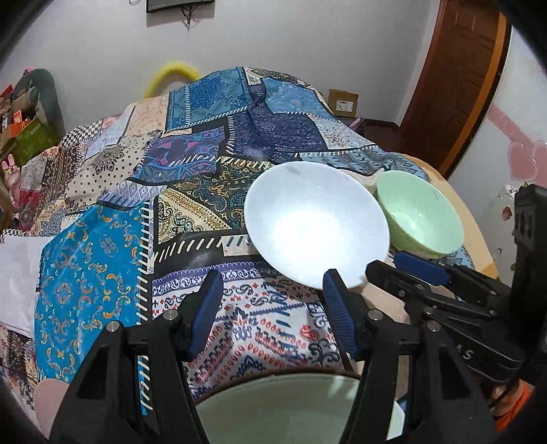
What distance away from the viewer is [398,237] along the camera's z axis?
0.673ft

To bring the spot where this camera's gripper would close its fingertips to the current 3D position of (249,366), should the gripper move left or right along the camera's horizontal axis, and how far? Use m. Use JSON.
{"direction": "left", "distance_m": 0.020}

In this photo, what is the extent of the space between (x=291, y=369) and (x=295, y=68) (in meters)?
1.634

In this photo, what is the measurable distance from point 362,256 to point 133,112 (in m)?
0.750

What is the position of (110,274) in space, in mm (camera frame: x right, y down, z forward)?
(-187, 61, 180)

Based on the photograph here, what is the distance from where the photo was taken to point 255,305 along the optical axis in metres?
0.170

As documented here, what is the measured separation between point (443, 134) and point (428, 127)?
7.61 inches

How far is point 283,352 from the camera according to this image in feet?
0.481

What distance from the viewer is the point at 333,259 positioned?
8.37 inches

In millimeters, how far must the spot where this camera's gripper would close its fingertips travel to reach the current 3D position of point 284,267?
42

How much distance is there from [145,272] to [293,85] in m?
0.658

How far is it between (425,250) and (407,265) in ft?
0.142

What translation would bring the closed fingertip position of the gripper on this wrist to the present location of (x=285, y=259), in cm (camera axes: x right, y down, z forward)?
(1.1, 0.3, 7.2)

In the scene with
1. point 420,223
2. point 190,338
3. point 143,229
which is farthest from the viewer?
point 420,223

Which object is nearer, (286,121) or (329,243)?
(329,243)

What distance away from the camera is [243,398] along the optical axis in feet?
0.347

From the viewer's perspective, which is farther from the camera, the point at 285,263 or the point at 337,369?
the point at 285,263

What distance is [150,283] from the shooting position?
0.600ft

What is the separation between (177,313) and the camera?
7.4 cm

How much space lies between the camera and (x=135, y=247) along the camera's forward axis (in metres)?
0.205

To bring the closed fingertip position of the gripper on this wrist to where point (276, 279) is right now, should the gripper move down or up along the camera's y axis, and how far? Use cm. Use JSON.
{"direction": "down", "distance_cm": 2.1}

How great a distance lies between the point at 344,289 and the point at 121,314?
0.210 meters

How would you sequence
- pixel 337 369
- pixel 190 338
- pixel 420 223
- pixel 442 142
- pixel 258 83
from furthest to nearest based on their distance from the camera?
pixel 442 142, pixel 258 83, pixel 420 223, pixel 337 369, pixel 190 338

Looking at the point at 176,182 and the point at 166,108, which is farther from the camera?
the point at 166,108

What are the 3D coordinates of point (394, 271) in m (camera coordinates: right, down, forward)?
(0.085, 0.036, 0.127)

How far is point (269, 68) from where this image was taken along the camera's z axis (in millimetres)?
1176

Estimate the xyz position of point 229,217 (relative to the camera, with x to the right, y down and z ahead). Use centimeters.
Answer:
(-4.8, -0.4, 22.2)
